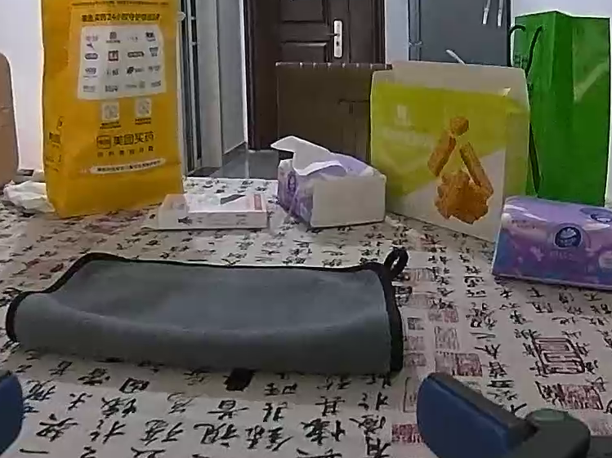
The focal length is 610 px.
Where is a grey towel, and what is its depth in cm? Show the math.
Location: (318, 321)
Edge pixels: (8, 311), (398, 311)
Size in pixels = 398 - 8 = 390 px
True size ≈ 28.5 cm
Distance = focal length × true size / size in pixels = 610 × 28.5 / 390 = 44.6 cm
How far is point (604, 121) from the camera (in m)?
0.615
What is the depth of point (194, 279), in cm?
54.5
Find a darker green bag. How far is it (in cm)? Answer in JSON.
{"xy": [563, 51], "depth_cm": 60.8}
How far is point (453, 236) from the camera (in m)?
0.670
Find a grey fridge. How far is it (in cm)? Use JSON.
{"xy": [454, 19], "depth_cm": 295.9}
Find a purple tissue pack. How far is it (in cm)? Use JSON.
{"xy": [558, 243], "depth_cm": 50.3}
